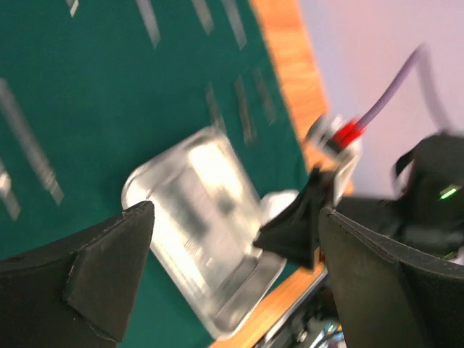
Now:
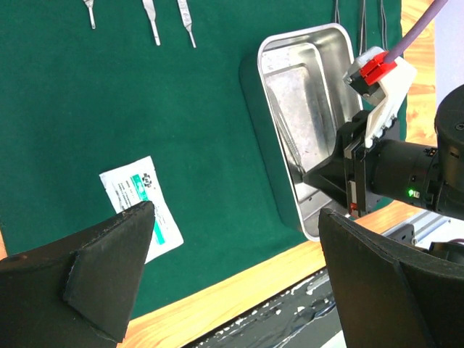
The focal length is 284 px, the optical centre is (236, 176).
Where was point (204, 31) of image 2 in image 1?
[70, 177]
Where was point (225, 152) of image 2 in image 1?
hidden
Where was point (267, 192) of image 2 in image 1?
[174, 301]
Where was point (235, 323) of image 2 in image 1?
out of view
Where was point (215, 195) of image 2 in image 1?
hidden
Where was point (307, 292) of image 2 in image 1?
out of view
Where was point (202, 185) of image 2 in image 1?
hidden
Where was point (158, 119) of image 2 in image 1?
hidden
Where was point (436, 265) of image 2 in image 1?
on the gripper
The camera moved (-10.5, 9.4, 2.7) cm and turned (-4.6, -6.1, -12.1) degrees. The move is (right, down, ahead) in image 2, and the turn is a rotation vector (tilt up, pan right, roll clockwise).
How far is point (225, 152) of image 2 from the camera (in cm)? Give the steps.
In image 1: hidden, so can't triangulate
Depth ≈ 31.0 cm
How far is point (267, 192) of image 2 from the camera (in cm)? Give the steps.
In image 1: (174, 301)
Lens distortion: small
Without the rotation = (174, 301) rotated by (4.6, 6.1, 12.1) degrees = (185, 261)
Shift in x = 185 - 267 = -82 px
Pixels from centre = 185 - 236 = -51 px
Depth = (focal length * move right - pixels from centre * move ahead) / shift = (284 * (-10.5) - (-51) * 2.7) / (-82) = (-2982 - (-137.7)) / (-82) = -2844.3 / (-82) = 34.7 cm
